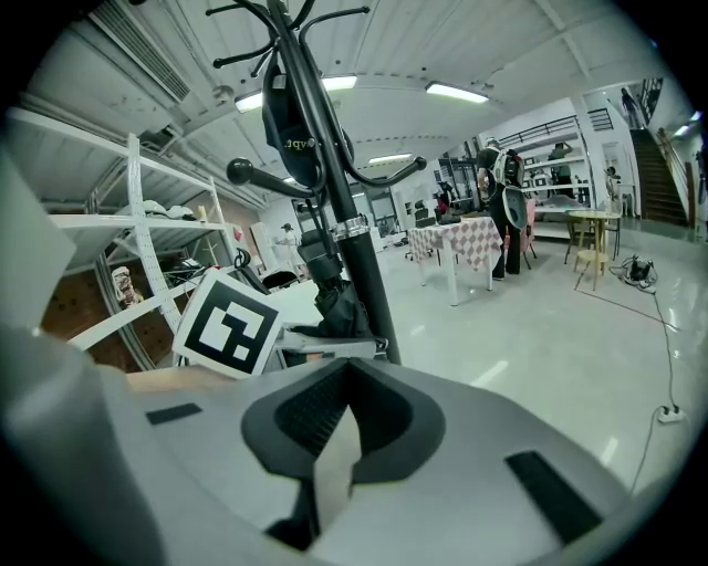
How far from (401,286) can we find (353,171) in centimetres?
221.4

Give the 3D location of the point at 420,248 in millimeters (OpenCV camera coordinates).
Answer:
(751, -342, 1765)

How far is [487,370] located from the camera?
2.449 feet

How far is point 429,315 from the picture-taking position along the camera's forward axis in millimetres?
1476

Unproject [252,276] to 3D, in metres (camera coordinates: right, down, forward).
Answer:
(-0.912, -0.018, 1.382)

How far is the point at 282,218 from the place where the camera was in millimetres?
4125

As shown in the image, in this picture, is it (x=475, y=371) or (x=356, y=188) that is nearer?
(x=475, y=371)

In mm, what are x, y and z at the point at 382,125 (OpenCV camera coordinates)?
(566, -3015, 2565)

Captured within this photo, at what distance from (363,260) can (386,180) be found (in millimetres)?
123

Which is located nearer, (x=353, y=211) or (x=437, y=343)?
(x=353, y=211)

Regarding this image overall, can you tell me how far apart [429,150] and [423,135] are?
701 mm

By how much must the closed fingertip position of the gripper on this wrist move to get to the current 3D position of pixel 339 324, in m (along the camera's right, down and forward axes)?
(-0.010, 0.002, 0.091)

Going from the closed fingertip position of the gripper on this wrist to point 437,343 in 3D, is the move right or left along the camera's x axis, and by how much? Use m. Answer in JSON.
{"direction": "right", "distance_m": 0.634}

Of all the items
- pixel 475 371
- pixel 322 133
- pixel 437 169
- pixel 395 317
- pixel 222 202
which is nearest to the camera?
pixel 322 133

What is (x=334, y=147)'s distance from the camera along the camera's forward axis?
185 millimetres

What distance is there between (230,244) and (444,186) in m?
6.134

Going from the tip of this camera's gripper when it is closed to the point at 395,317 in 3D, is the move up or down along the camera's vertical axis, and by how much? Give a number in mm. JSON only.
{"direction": "down", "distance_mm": 341}

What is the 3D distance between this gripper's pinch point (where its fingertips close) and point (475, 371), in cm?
110.7

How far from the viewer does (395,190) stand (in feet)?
15.209

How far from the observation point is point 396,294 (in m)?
2.114

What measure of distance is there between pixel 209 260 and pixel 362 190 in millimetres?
4539

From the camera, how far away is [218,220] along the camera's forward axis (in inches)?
53.94

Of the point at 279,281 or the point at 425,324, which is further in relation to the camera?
the point at 279,281

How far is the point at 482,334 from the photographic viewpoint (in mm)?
1019

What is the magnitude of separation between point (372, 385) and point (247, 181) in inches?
6.51

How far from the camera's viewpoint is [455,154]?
435.6 centimetres

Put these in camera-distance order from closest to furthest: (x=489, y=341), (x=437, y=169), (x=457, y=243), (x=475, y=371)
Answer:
(x=475, y=371)
(x=489, y=341)
(x=457, y=243)
(x=437, y=169)
